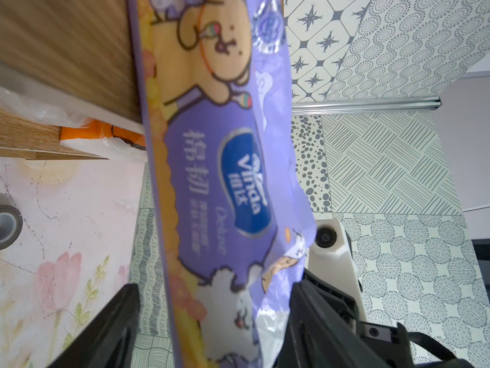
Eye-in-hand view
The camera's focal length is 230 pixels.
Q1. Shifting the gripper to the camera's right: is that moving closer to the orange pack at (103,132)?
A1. no

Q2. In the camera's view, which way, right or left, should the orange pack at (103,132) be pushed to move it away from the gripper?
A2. left

